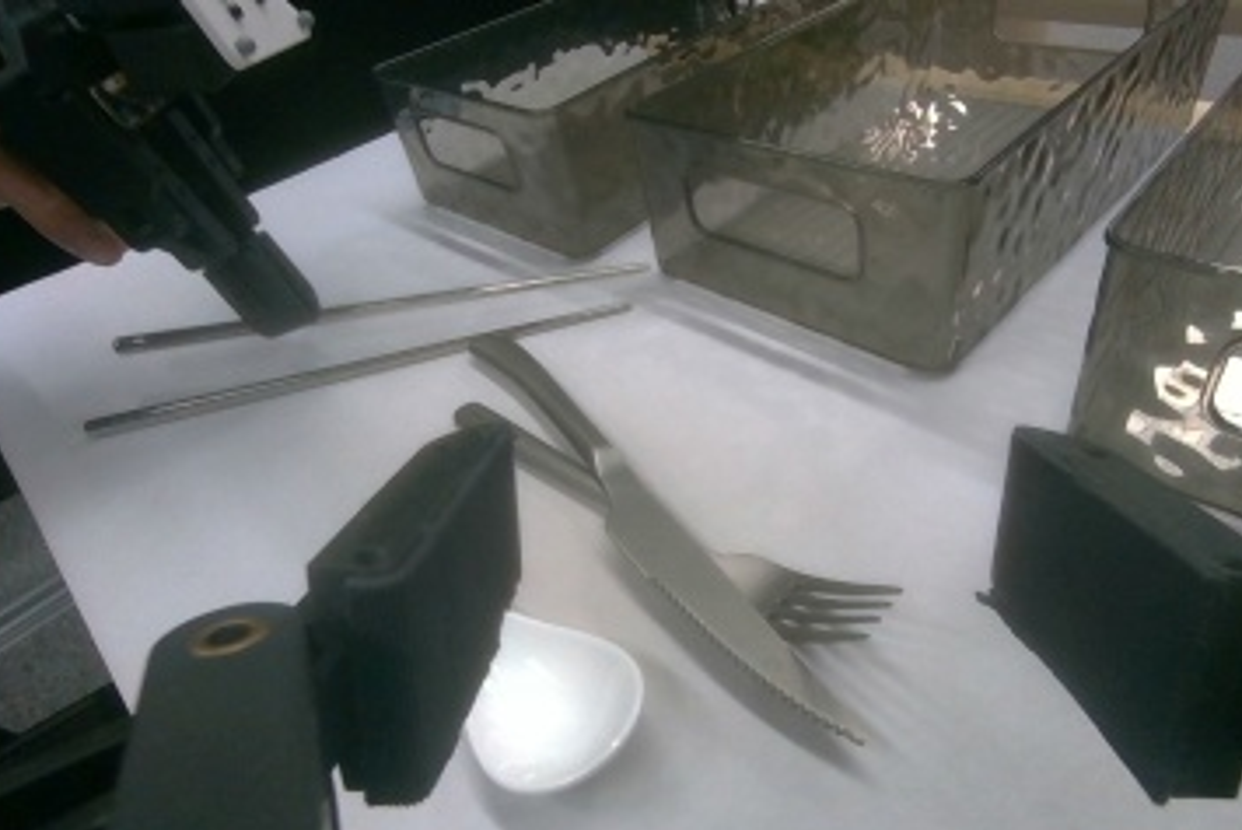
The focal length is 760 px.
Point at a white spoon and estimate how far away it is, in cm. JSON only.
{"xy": [558, 705], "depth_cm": 20.2}
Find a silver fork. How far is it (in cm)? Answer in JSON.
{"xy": [816, 607], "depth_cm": 21.4}
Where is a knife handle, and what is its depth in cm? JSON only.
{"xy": [495, 348], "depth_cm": 32.7}
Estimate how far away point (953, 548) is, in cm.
22.4
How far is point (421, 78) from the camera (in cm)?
42.4
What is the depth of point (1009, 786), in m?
0.17
